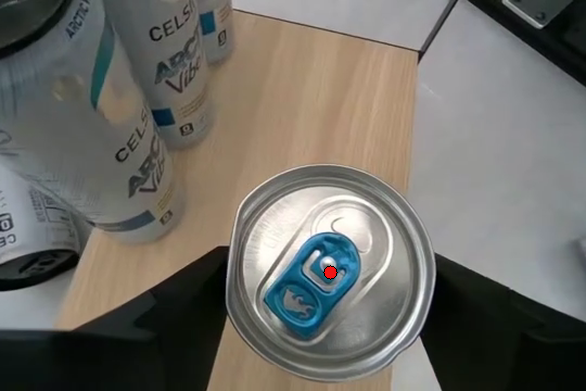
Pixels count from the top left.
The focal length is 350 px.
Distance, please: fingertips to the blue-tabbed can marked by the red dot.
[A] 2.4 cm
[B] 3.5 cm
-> [A] 2.4 cm
